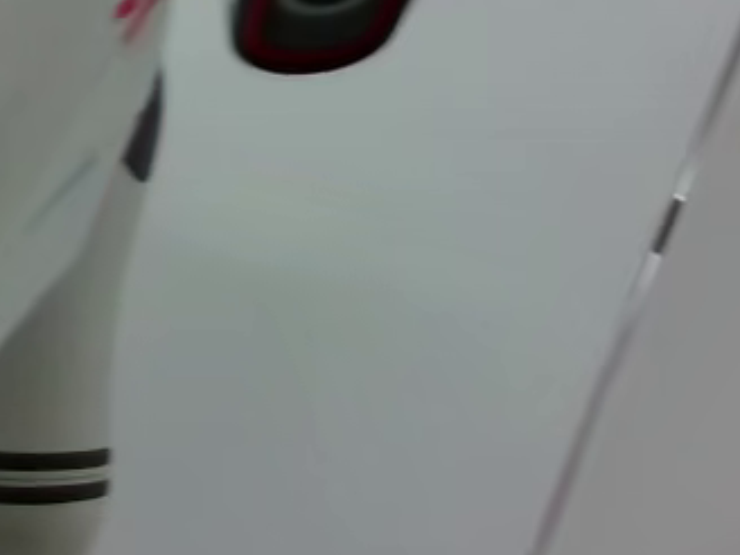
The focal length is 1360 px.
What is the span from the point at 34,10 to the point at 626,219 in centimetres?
73.7

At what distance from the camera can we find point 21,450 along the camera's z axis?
500 mm

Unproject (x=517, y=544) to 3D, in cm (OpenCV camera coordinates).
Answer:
(9.4, 17.1, 88.5)

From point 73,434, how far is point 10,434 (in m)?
0.024

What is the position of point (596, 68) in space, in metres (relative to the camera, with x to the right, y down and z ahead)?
(0.161, -0.149, 0.989)

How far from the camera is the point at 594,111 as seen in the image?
3.216ft

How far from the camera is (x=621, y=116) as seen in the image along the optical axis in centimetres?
98.0

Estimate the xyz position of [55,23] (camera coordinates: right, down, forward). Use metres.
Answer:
(-0.064, -0.051, 0.273)

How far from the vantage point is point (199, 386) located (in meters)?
0.903

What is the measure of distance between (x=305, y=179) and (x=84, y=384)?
0.462 metres

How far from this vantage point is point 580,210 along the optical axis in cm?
95.9

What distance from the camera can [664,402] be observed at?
0.924 meters

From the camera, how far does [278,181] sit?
0.956 m

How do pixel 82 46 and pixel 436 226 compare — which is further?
pixel 436 226

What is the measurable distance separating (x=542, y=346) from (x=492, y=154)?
0.140 meters

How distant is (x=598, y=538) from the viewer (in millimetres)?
892

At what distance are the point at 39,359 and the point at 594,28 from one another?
607 millimetres

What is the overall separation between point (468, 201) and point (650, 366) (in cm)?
16.5

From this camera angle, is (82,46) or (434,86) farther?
(434,86)

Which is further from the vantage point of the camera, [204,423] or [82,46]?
[204,423]

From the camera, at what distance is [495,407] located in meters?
0.917
